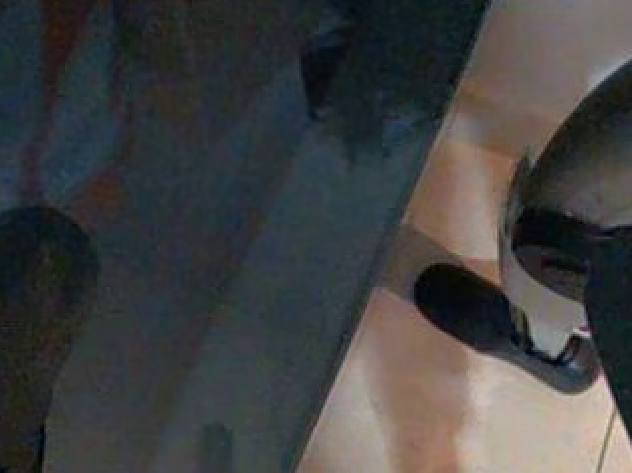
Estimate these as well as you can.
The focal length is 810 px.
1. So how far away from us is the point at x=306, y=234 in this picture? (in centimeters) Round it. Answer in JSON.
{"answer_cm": 26}
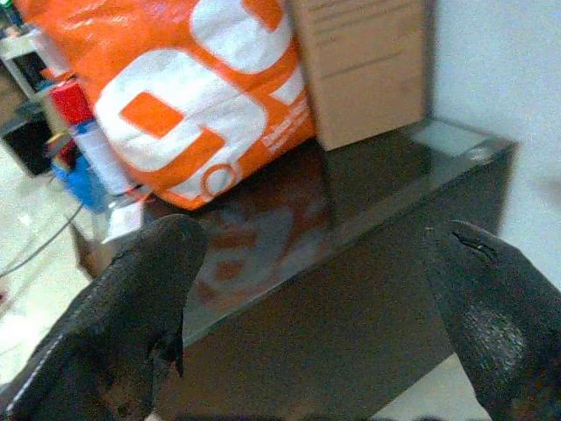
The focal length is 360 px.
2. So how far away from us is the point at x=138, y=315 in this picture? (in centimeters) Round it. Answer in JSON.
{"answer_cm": 7}
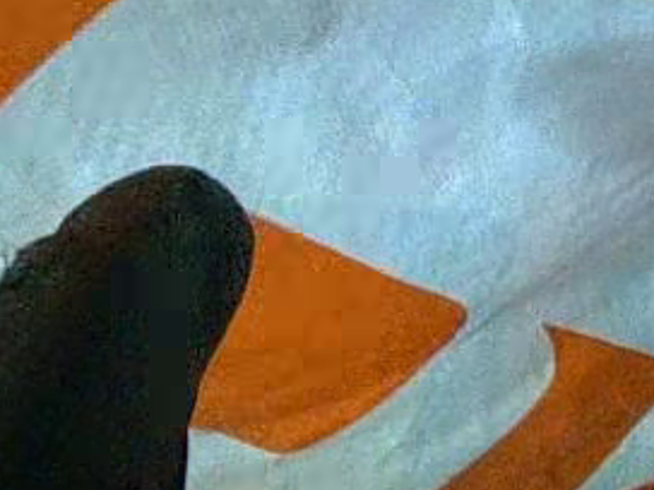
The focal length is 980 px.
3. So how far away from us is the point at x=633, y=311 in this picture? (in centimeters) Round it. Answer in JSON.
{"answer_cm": 21}
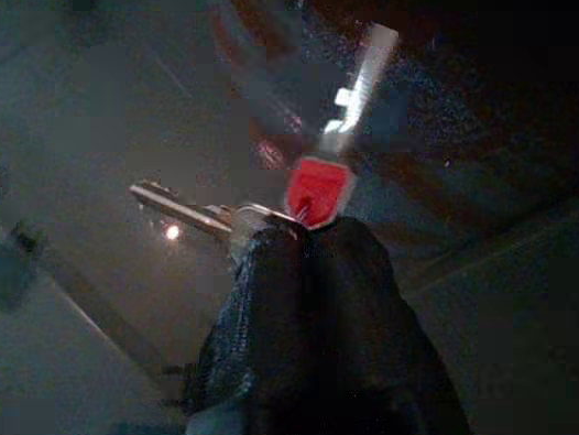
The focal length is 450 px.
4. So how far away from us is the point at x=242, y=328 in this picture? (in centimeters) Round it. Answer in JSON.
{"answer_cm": 6}
